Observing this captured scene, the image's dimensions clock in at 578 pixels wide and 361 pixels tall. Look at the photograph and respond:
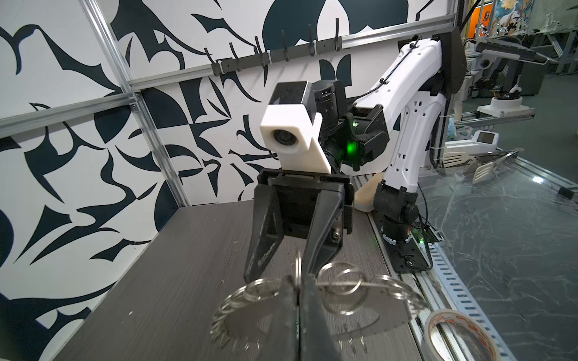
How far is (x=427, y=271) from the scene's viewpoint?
0.43m

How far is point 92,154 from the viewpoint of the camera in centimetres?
58.3

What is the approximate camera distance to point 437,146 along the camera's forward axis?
705 mm

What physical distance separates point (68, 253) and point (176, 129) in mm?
436

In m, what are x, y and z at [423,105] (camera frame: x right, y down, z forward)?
(0.268, -0.139, 0.390)

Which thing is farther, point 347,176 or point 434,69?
point 434,69

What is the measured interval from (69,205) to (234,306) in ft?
2.16

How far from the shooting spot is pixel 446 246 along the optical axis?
468mm

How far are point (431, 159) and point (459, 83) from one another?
1.412 ft

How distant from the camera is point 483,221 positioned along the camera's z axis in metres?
0.50

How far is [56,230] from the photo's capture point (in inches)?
19.59

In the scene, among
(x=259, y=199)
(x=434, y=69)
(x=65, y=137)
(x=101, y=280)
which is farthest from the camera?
(x=101, y=280)

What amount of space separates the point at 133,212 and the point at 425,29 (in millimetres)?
1036

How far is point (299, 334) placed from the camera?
0.237 feet

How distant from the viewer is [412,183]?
0.43 metres

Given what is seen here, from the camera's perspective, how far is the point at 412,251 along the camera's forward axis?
464mm

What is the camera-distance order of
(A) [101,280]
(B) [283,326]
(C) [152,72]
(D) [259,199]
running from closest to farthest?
(B) [283,326], (D) [259,199], (A) [101,280], (C) [152,72]

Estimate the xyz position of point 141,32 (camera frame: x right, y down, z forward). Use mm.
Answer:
(-451, -427, 624)

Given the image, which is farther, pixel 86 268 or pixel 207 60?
pixel 207 60

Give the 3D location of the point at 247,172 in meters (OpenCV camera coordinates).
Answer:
(-0.166, -0.032, 0.824)

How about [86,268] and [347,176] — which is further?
[86,268]

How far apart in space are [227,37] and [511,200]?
92.6cm

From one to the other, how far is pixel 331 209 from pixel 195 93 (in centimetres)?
70.2
